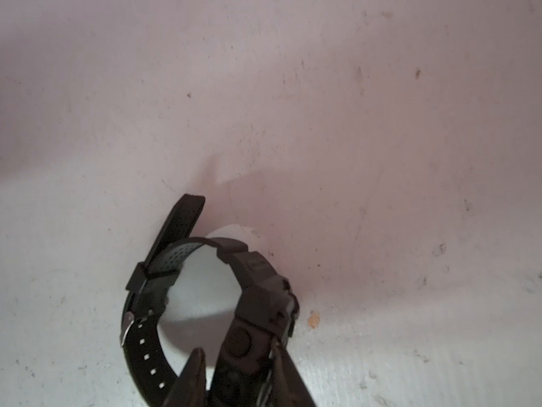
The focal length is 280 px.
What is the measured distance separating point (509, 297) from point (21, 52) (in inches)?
10.83

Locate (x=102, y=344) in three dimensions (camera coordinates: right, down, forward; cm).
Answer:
(-9.1, 7.1, 13.9)

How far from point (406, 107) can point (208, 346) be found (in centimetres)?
14.6

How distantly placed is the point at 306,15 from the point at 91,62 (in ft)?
0.381

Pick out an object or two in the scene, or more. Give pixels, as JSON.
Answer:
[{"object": "black watch", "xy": [257, 296]}]

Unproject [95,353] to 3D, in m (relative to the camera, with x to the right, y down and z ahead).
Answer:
(-0.096, 0.076, 0.139)

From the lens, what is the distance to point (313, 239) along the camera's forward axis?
138 millimetres

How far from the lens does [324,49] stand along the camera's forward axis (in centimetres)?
13.9

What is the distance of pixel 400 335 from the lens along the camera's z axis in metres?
0.137

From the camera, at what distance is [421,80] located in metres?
0.138

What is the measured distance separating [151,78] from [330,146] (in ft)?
0.324

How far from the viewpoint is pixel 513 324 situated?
13.6 centimetres

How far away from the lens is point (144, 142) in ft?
0.457

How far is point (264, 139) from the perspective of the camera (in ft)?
0.456

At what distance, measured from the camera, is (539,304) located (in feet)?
0.446
